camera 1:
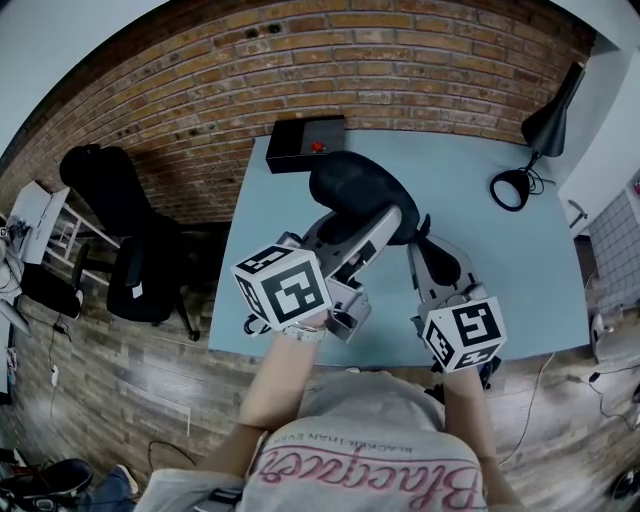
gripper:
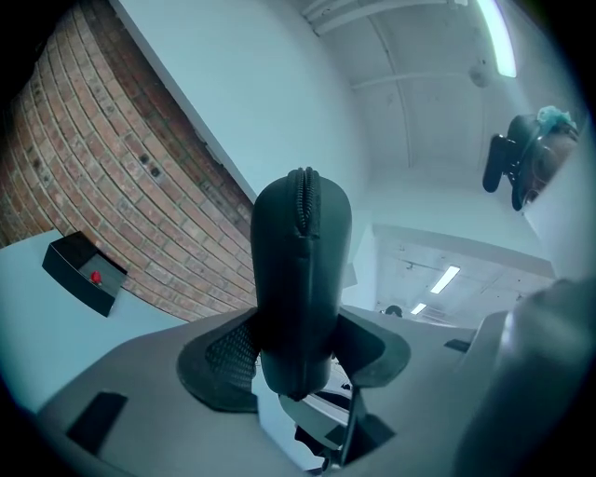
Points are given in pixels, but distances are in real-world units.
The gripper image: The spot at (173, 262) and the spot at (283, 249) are 658 millimetres apart.
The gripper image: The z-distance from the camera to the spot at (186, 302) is 538 millimetres.
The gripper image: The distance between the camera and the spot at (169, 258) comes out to 470 millimetres.
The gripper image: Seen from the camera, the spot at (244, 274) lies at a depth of 756 millimetres.
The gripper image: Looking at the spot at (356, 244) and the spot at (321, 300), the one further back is the spot at (356, 244).
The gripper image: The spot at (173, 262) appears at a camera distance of 483 millimetres.
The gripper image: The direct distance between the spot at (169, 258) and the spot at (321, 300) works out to 668 millimetres.
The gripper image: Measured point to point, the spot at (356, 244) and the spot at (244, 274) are 872 millimetres apart.
